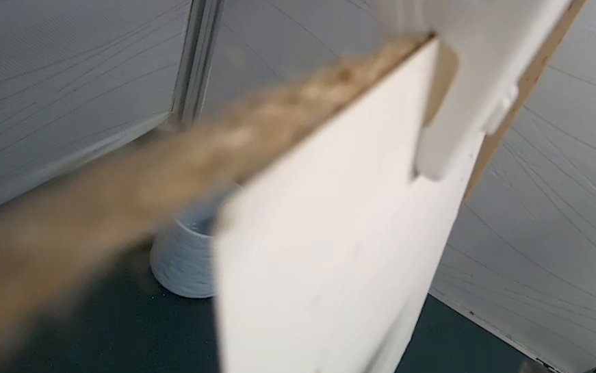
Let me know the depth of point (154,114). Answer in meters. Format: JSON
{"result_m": 0.728}
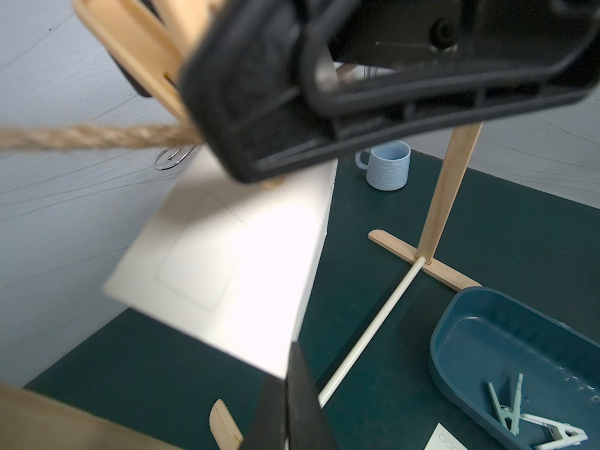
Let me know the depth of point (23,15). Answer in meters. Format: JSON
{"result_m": 0.243}
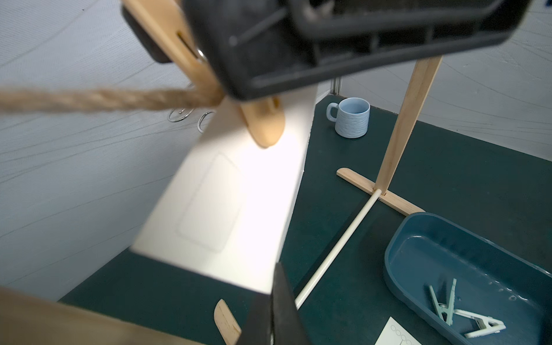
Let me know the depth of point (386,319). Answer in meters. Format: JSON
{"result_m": 0.345}
